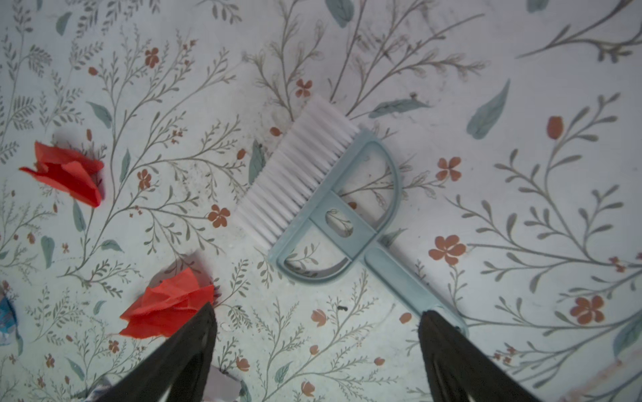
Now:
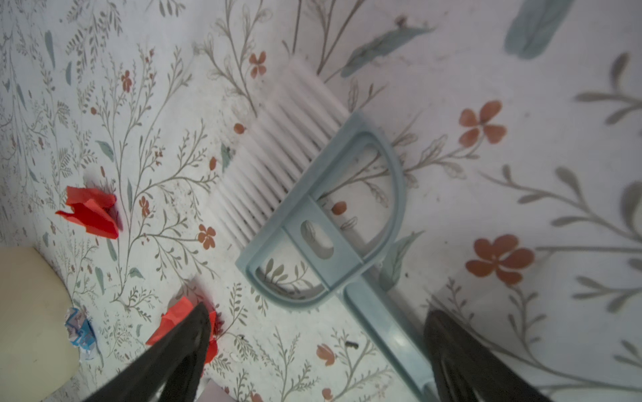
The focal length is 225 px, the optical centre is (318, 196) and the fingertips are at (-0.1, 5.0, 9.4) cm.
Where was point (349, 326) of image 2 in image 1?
[343, 293]
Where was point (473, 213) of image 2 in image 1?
[437, 220]
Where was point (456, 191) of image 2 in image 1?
[430, 206]
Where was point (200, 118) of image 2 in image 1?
[236, 113]
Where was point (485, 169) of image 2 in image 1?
[447, 195]
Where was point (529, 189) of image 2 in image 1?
[468, 210]
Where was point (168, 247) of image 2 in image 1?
[167, 222]
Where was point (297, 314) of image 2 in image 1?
[299, 286]
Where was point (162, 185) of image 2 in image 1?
[174, 162]
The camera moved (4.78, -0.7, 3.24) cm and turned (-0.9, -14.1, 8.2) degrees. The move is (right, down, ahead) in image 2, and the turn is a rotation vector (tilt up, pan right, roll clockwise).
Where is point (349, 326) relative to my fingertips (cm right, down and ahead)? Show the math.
Match in image 1: (343, 293)
Lens distortion: small
With the camera's turn undone = (343, 293) rotated by (0.9, 14.1, -8.2) degrees = (416, 286)
Shift in x = 416 − 349 = 67 px
Pixels from centre = 416 − 318 = 98 px
Depth = (focal length × move right − pixels from centre × move ahead) / shift = (225 × 4.78 − 98 × 3.24) / 67 = (1075.5 − 317.52) / 67 = 757.98 / 67 = 11.3 cm
Right of the camera ≈ 1.5 cm
Down from the camera ≈ 6.1 cm
From the fingertips = (right, down, depth) − fingertips = (1.5, 6.1, 11.3) − (-0.1, 5.0, 9.4) = (1.6, 1.1, 1.9) cm
Between the fingers? no
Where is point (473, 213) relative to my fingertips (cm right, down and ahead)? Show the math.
Match in image 1: (437, 220)
Lens distortion: small
With the camera's turn undone = (437, 220) rotated by (0.9, 14.1, -8.2) degrees = (523, 196)
Shift in x = 523 − 473 = 50 px
Pixels from centre = 523 − 318 = 205 px
Depth = (focal length × move right − pixels from centre × move ahead) / shift = (225 × 4.78 − 205 × 3.24) / 50 = (1075.5 − 664.2) / 50 = 411.3 / 50 = 8.2 cm
Right of the camera = (x − centre x) × depth / focal length = (473 − 318) × 8.2 / 225 = 5.6 cm
Down from the camera = (y − centre y) × depth / focal length = (213 − 196) × 8.2 / 225 = 0.6 cm
From the fingertips = (right, down, depth) − fingertips = (5.6, 0.6, 8.2) − (-0.1, 5.0, 9.4) = (5.7, -4.4, -1.2) cm
Between the fingers? no
